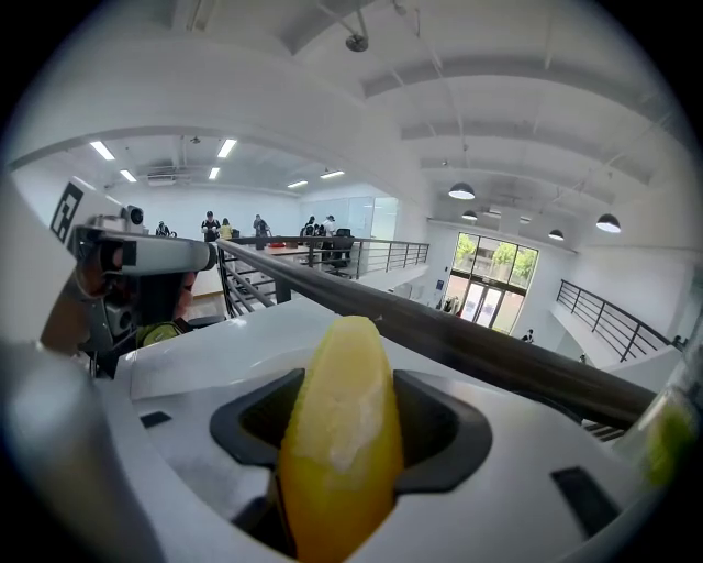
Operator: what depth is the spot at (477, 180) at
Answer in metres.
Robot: Approx. 3.88 meters
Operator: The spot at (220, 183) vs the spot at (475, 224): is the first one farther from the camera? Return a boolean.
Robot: False
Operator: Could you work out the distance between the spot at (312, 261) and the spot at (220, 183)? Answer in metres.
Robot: Approx. 5.36 meters
